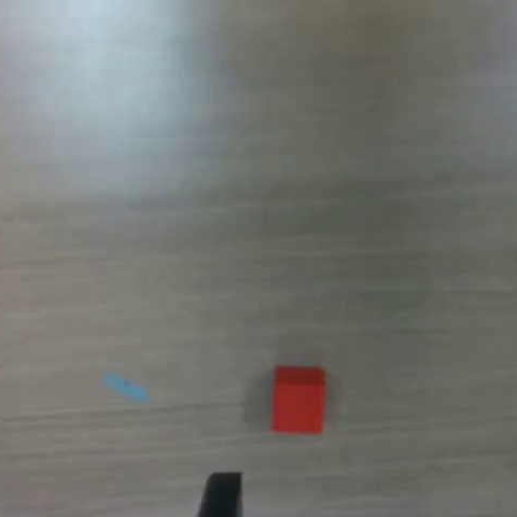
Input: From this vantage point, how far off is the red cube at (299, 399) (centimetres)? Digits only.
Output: 31.8
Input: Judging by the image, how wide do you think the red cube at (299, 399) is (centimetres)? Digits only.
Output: 2.5
